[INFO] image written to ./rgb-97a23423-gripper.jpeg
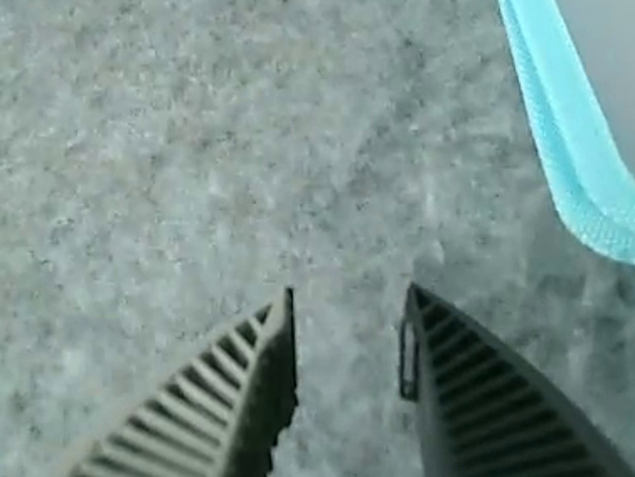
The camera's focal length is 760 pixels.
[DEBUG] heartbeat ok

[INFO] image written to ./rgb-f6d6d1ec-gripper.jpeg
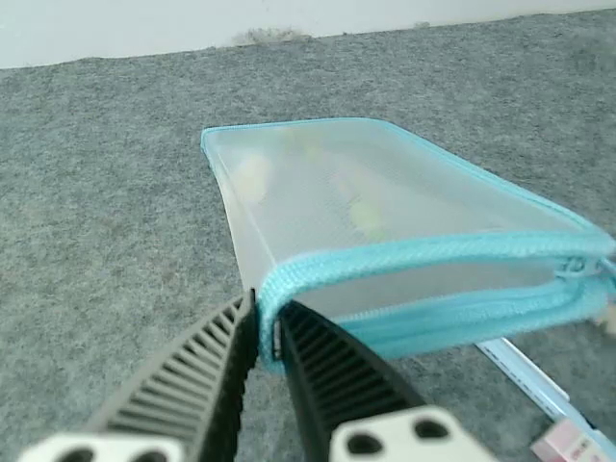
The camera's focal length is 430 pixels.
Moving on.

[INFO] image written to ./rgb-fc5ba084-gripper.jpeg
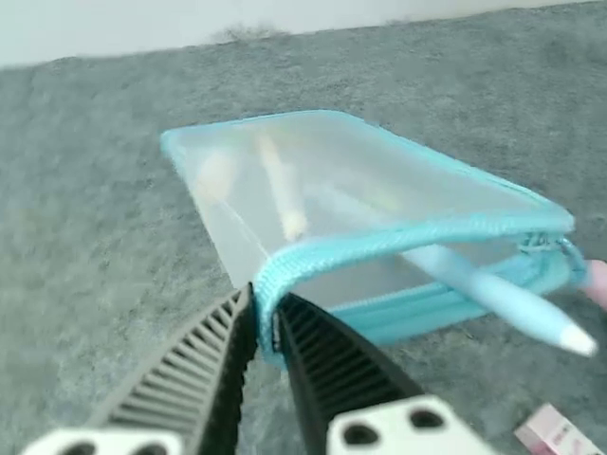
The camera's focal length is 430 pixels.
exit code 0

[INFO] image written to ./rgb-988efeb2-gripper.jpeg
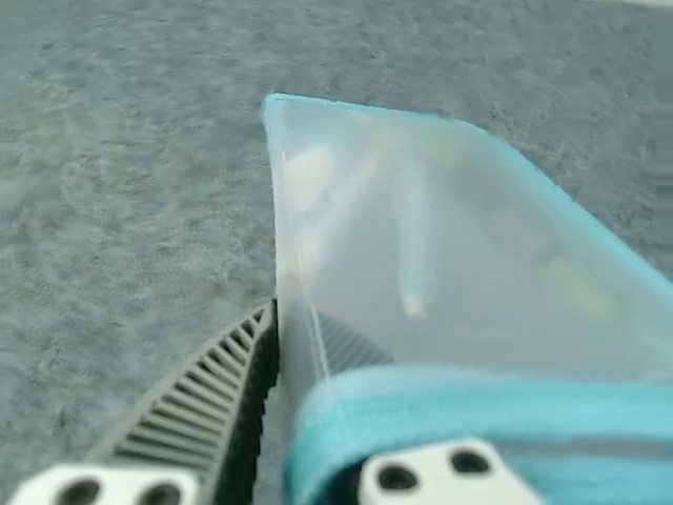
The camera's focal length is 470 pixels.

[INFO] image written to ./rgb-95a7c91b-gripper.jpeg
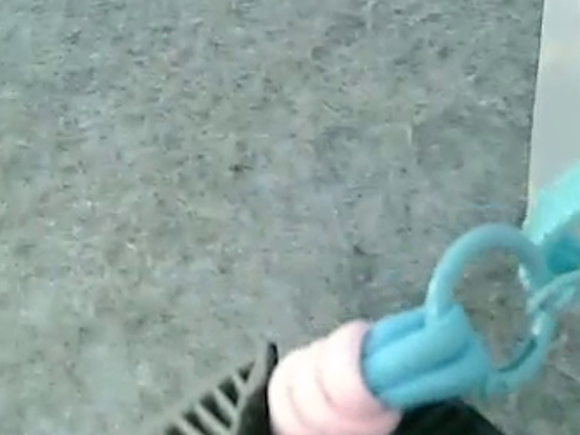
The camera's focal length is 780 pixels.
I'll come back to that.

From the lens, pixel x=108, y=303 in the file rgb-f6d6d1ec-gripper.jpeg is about 249 millimetres away.
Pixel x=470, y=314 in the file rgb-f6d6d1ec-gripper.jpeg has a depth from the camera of 152 millimetres.
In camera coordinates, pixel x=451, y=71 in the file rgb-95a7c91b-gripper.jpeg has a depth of 224 millimetres.
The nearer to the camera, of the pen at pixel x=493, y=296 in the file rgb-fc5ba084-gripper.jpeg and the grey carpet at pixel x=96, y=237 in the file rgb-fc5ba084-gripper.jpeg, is the pen.
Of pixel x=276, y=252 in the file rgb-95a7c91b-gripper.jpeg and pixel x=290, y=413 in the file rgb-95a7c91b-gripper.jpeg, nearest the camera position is pixel x=290, y=413 in the file rgb-95a7c91b-gripper.jpeg.
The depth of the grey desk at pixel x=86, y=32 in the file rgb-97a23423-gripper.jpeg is 289 millimetres.
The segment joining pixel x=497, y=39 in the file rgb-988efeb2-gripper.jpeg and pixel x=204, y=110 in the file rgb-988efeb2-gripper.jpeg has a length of 225 millimetres.
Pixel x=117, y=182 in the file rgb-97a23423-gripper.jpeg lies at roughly 249 millimetres from the camera.
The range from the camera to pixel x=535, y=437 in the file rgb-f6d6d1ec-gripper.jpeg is 188 millimetres.
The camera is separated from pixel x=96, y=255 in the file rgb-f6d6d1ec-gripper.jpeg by 272 millimetres.
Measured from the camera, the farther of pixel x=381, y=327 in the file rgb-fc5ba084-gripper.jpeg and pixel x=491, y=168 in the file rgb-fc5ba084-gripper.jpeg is pixel x=491, y=168 in the file rgb-fc5ba084-gripper.jpeg.
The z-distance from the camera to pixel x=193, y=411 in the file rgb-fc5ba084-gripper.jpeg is 80 millimetres.
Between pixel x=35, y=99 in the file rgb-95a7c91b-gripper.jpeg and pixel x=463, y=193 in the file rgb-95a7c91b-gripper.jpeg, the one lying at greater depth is pixel x=35, y=99 in the file rgb-95a7c91b-gripper.jpeg.
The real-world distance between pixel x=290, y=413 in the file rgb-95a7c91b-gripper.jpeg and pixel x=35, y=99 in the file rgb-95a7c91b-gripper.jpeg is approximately 160 millimetres.
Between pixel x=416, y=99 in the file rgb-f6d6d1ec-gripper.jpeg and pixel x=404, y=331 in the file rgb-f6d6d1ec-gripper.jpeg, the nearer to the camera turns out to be pixel x=404, y=331 in the file rgb-f6d6d1ec-gripper.jpeg.
